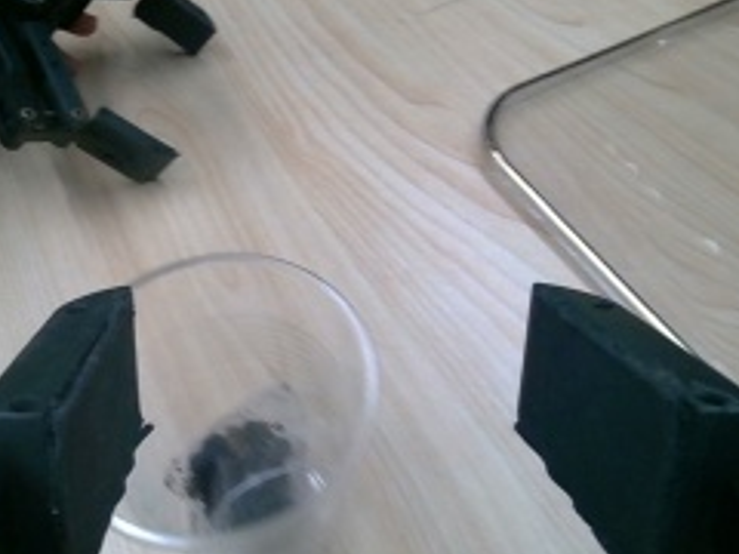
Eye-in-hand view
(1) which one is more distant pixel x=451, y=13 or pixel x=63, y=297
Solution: Pixel x=451, y=13
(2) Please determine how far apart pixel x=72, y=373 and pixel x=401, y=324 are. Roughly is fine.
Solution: 19 cm
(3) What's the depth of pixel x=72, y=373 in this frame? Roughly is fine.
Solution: 7 cm
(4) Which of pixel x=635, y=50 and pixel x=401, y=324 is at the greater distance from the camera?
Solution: Pixel x=635, y=50
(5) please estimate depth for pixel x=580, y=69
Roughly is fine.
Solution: 35 cm
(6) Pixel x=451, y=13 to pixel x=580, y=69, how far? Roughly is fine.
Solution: 8 cm
